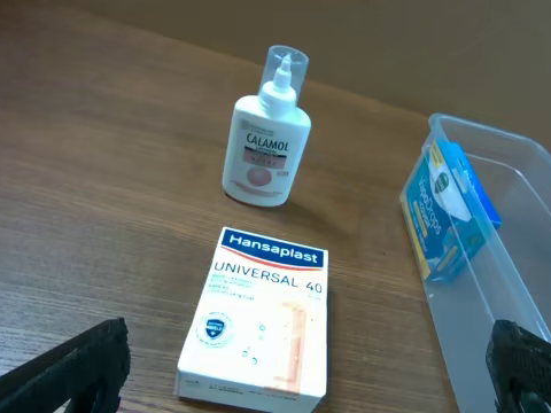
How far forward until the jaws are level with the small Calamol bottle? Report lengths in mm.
About 215 mm.
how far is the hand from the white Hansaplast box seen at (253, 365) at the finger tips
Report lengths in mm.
About 124 mm.
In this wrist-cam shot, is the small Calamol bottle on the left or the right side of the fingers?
Left.
